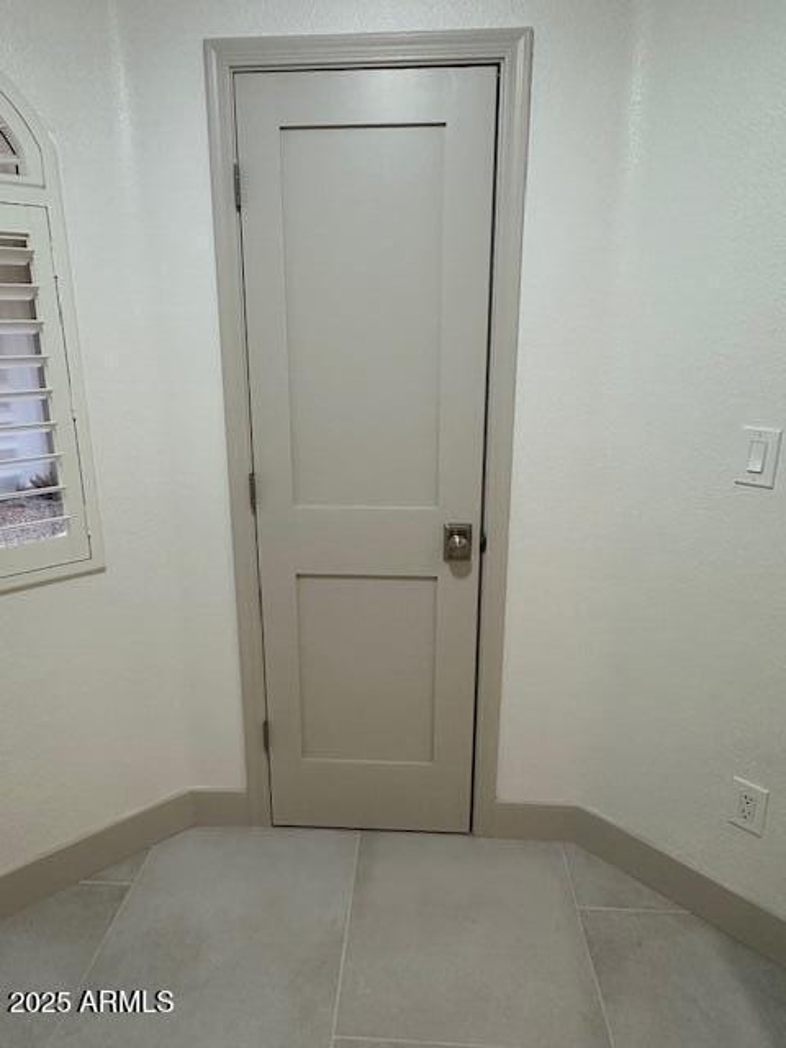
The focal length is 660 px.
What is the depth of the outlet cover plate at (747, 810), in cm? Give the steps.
Edges: (749, 780), (749, 833)
Actual span: about 13.1 cm
Apparent span = 833 - 780 = 53 px
Distance = focal length * actual span / apparent span = 660 * 13.1 / 53 = 163.1 cm
